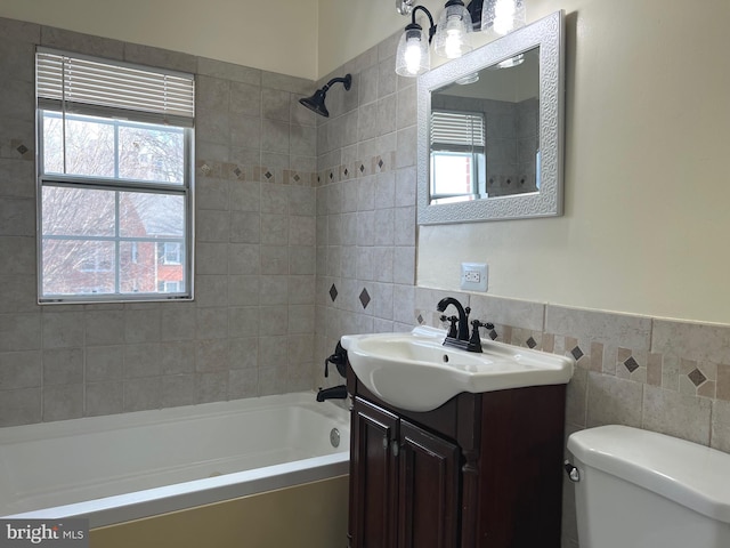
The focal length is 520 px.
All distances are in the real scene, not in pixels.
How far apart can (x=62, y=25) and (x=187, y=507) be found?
222cm

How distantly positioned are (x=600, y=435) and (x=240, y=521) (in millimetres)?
1319

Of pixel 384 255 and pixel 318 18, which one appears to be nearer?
pixel 384 255

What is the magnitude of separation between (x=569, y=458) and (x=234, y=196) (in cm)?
211

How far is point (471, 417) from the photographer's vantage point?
54.4 inches

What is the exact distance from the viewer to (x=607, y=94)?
146cm

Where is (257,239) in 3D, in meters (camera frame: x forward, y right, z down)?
(2.95, -0.60, -0.20)

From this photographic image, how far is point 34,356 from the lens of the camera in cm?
246

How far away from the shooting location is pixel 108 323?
2.61m

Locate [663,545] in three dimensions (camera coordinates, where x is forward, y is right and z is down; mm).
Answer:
(1076, 612, 555)

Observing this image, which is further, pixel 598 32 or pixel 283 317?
pixel 283 317

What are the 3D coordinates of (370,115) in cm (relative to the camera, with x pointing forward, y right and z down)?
(258, 3, -78)

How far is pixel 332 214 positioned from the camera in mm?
2943

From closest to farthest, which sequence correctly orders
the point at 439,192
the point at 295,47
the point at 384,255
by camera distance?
the point at 439,192
the point at 384,255
the point at 295,47

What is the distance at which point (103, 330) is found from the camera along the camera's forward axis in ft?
8.54

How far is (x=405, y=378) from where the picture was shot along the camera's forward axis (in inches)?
58.6

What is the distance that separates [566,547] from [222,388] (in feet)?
6.35

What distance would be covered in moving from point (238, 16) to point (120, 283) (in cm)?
156

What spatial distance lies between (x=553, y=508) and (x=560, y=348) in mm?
460

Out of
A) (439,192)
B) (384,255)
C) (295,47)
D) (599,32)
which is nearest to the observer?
(599,32)

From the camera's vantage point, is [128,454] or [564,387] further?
[128,454]

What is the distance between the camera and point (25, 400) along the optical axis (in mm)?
2453

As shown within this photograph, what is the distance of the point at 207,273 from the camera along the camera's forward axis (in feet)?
9.27
